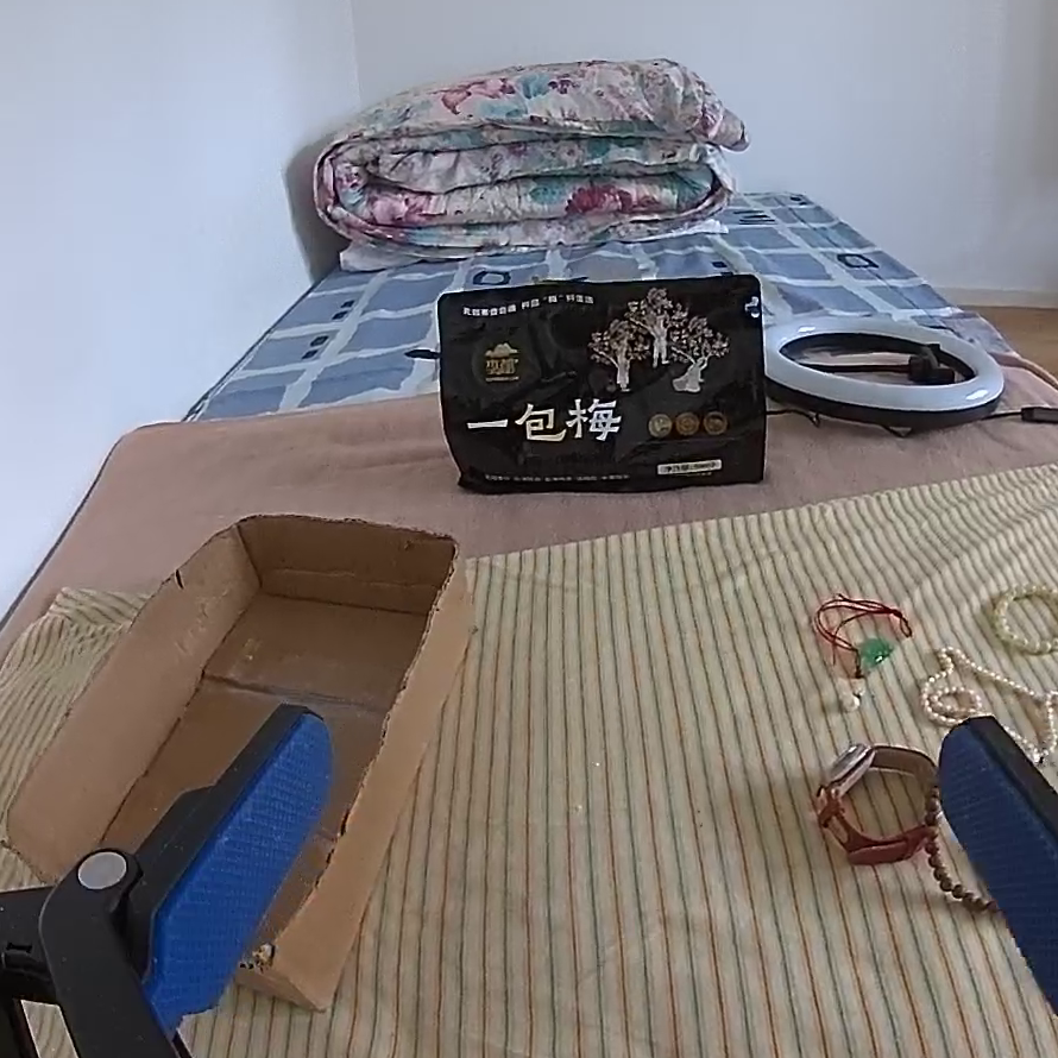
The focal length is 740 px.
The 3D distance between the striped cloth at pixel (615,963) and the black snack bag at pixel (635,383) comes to 15 in.
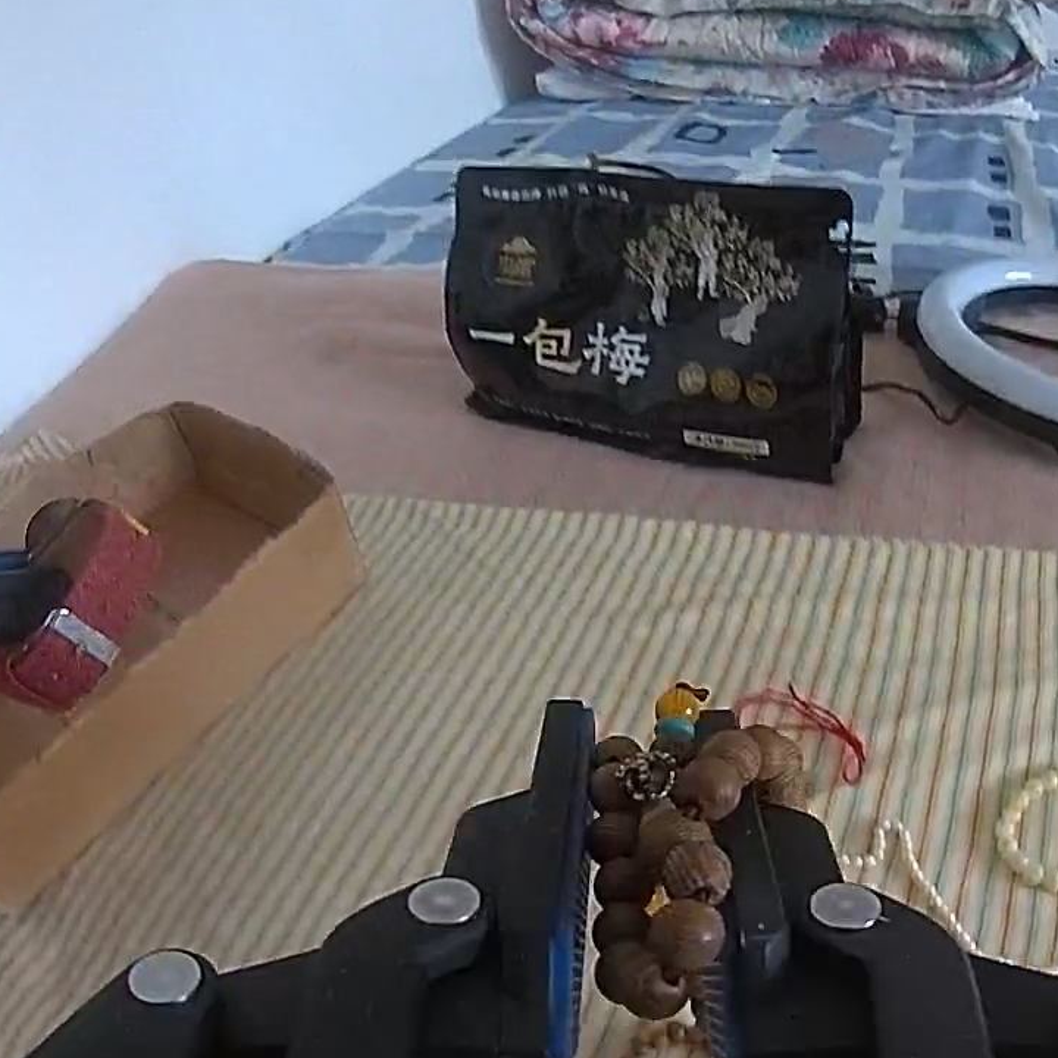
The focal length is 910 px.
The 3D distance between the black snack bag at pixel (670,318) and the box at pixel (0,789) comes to 15 in.
